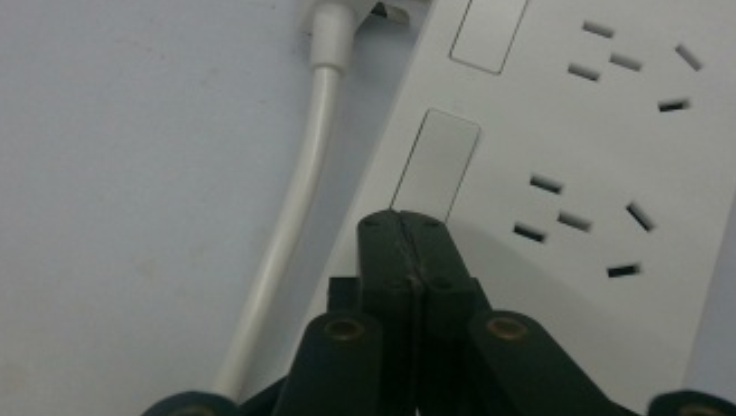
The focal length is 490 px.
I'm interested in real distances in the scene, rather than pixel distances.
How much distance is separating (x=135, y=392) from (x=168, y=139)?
0.07m

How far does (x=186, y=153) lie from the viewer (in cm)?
14.8

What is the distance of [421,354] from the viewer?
7.4 centimetres

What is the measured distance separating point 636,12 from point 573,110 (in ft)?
0.10

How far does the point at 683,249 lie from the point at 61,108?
180 millimetres

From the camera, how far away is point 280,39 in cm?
15.5

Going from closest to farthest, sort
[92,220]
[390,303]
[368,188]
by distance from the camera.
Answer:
[390,303] < [368,188] < [92,220]

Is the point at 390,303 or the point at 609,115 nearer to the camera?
the point at 390,303

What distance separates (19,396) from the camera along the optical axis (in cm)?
13.4

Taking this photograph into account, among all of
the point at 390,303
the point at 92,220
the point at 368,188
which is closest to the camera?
the point at 390,303

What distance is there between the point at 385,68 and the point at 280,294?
76 mm

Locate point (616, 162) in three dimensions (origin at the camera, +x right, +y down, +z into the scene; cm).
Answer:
(6.0, -1.1, 12.0)

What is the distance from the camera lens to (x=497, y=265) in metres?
0.12

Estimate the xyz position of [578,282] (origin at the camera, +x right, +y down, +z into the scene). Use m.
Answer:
(0.049, 0.018, 0.114)

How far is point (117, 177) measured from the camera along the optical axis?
0.482ft

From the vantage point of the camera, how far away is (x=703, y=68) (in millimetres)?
124

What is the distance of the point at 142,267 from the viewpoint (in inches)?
5.56

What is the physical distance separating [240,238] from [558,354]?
101mm

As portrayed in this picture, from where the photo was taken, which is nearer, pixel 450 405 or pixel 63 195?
pixel 450 405

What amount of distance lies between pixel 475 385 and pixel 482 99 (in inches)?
3.07

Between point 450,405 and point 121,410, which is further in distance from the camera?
point 121,410

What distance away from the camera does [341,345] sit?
2.60 inches

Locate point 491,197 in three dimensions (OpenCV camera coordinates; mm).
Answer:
(30, -2, 119)
